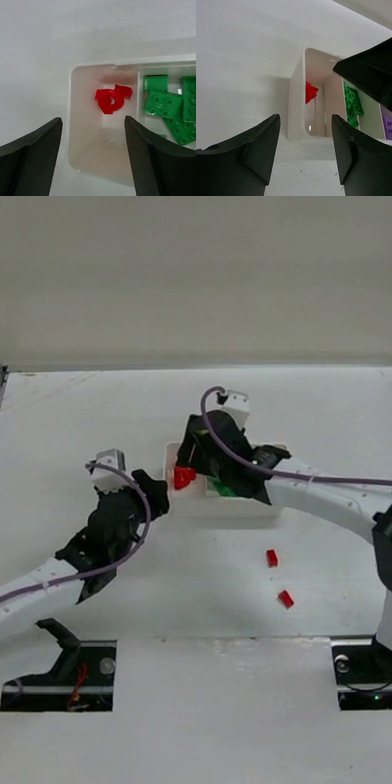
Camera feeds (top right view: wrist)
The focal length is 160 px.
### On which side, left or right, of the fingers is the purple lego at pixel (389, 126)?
right

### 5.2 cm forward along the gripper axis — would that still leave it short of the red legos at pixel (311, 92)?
yes

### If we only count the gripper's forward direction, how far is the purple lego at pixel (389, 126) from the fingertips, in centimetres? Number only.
8.9

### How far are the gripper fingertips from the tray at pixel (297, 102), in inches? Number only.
3.4

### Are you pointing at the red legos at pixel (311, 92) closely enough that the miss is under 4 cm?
no

